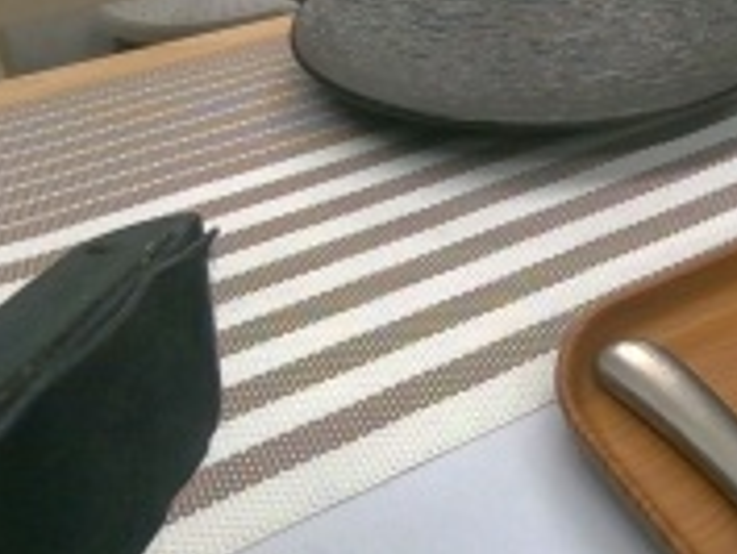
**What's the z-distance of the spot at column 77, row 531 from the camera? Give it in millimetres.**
About 75 millimetres.

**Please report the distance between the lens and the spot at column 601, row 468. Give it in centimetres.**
About 18.3 centimetres.

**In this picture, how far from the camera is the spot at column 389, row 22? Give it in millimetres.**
About 380 millimetres.

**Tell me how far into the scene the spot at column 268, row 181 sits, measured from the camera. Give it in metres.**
About 0.314 metres.

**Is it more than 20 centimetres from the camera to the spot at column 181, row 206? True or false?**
True.

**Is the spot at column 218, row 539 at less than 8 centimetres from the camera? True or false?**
False.

